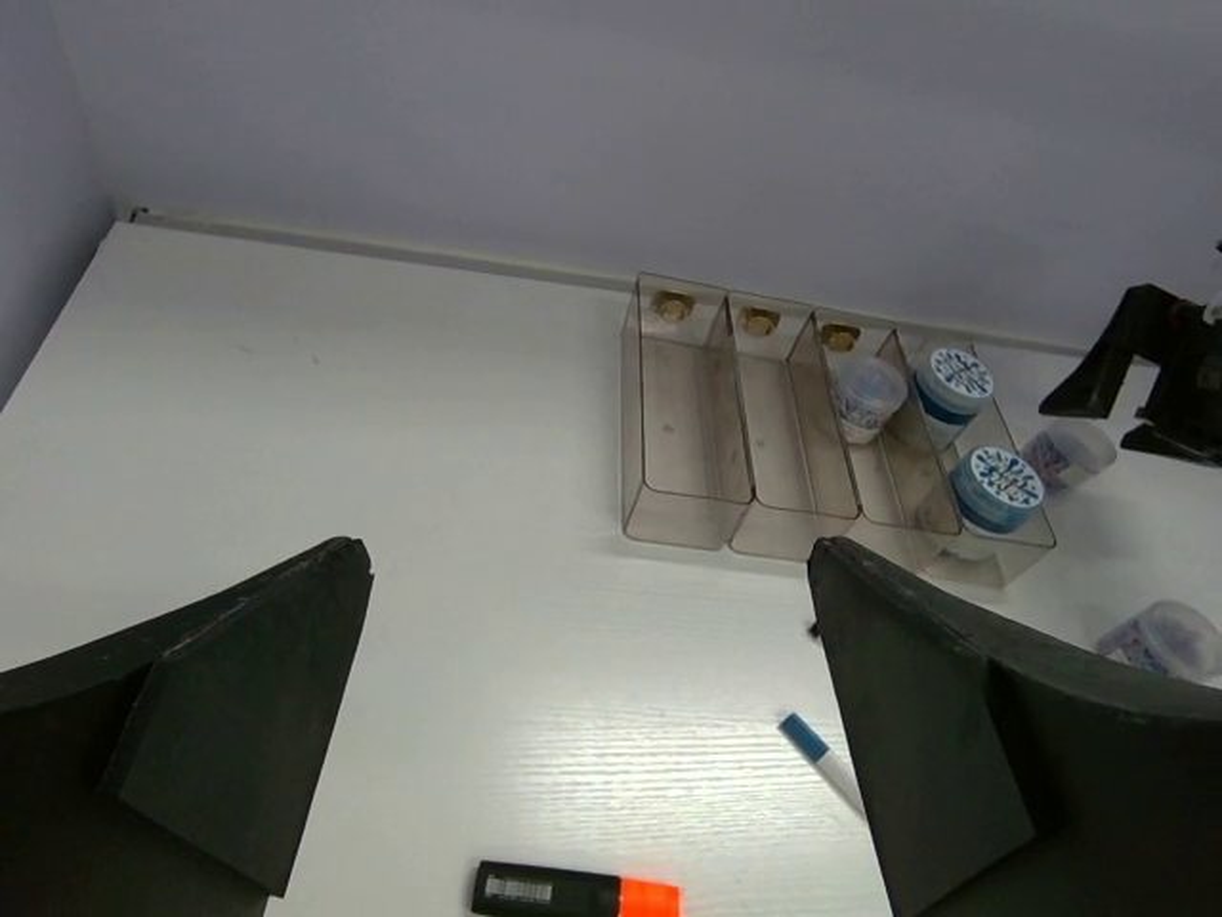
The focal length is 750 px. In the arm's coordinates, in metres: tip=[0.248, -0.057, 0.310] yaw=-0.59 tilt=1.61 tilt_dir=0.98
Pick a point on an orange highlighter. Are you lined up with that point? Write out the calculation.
Orange highlighter: pixel (510, 889)
Where the gripper would land if lowered vertically: (476, 886)
Gap right in the picture ≈ 0.017 m
Gap up in the picture ≈ -0.001 m
Picture right, in the arm's axes = (cos(yaw), sin(yaw)) = (cos(-0.59), sin(-0.59)) = (0.831, -0.556)
Picture up, in the arm's axes = (-sin(yaw), cos(yaw)) = (0.556, 0.831)
Move = gap right × picture right + gap up × picture up = 0.017 × (0.831, -0.556) + (-0.001) × (0.556, 0.831) = (0.014, -0.010) m
Target = tip + move = (0.248, -0.057) + (0.014, -0.010) = (0.262, -0.067) m
Distance to move = √(0.014² + (-0.010)²) = 0.017 m
Lined up (within 0.02 m)? 0.017 < 0.02, so yes
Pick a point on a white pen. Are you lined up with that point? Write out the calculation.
White pen: pixel (799, 734)
Where the gripper would land if lowered vertically: (476, 886)
Gap right in the picture ≈ 0.190 m
Gap up in the picture ≈ 0.094 m
Picture right, in the arm's axes = (cos(yaw), sin(yaw)) = (cos(-0.59), sin(-0.59)) = (0.831, -0.556)
Picture up, in the arm's axes = (-sin(yaw), cos(yaw)) = (0.556, 0.831)
Move = gap right × picture right + gap up × picture up = 0.190 × (0.831, -0.556) + 0.094 × (0.556, 0.831) = (0.210, -0.028) m
Target = tip + move = (0.248, -0.057) + (0.210, -0.028) = (0.458, -0.085) m
Distance to move = √(0.210² + (-0.028)²) = 0.212 m
Lined up (within 0.02 m)? 0.212 ≥ 0.02, so no
